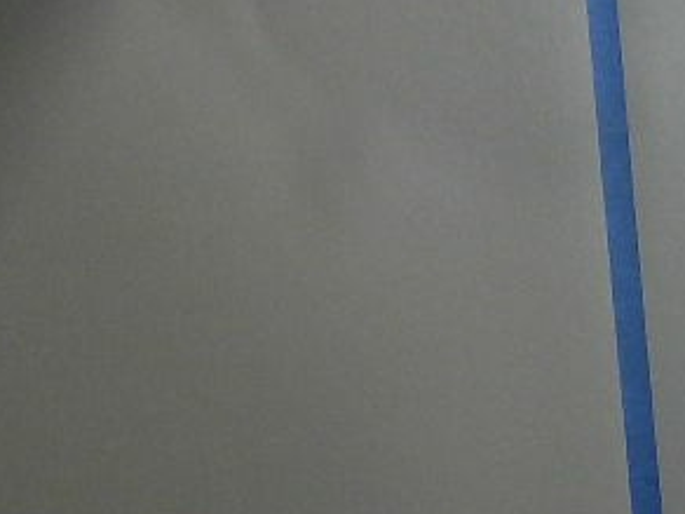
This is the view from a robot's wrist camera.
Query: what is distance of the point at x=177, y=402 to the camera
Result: 36.6 centimeters.
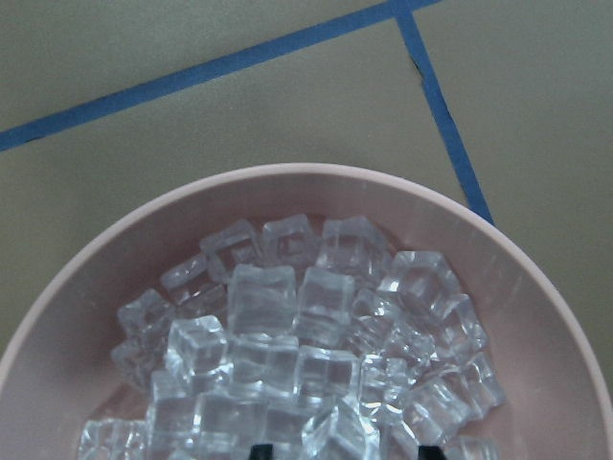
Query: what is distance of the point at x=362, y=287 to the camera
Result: 18.2 centimeters.
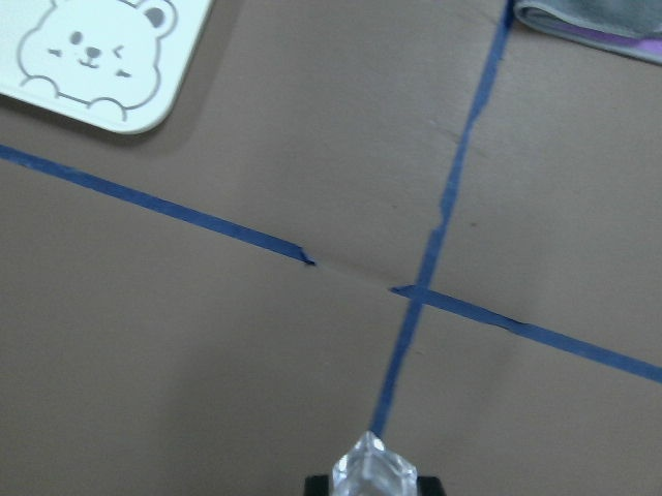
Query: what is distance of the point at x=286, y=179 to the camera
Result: 33.6 centimeters.
